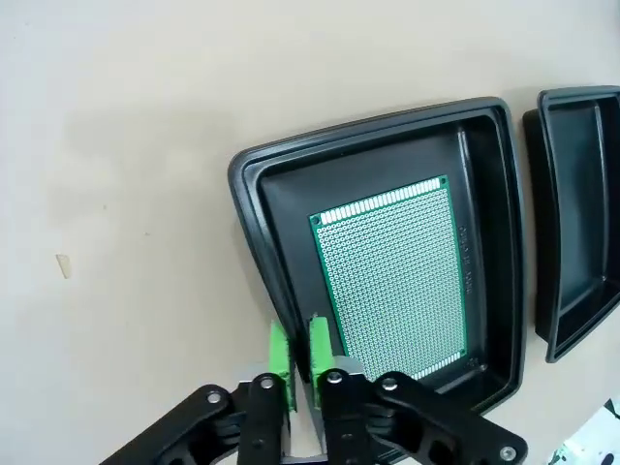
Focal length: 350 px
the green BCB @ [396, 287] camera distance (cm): 16.8
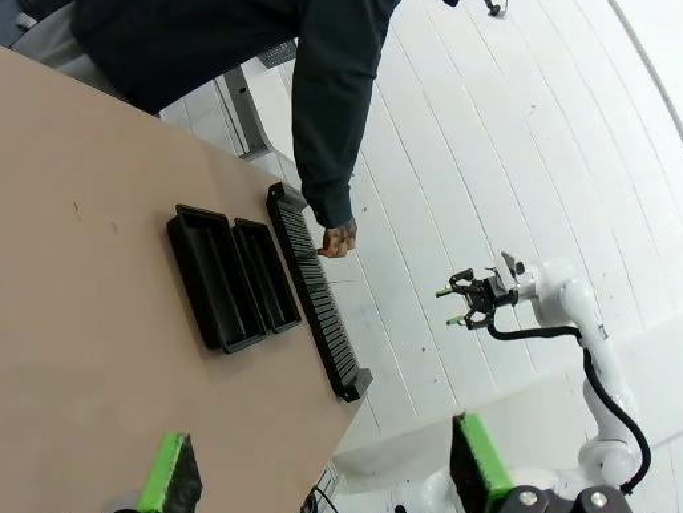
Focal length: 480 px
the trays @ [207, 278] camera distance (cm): 61.6
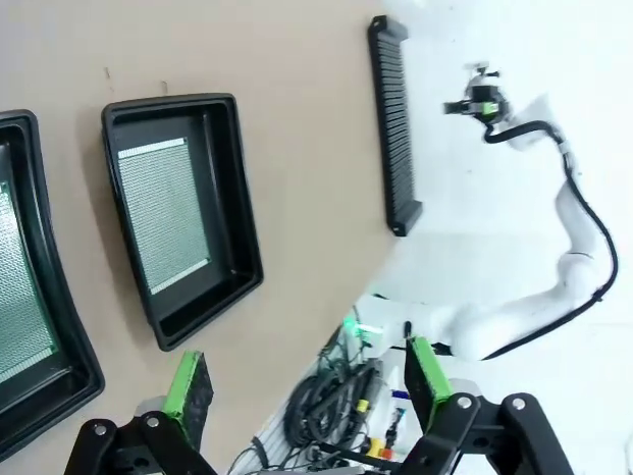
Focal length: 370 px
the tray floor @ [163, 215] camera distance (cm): 28.7
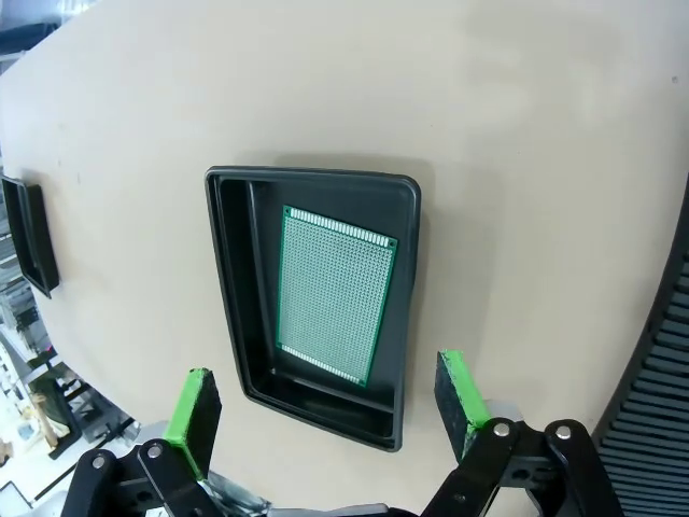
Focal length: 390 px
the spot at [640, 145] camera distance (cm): 14.7
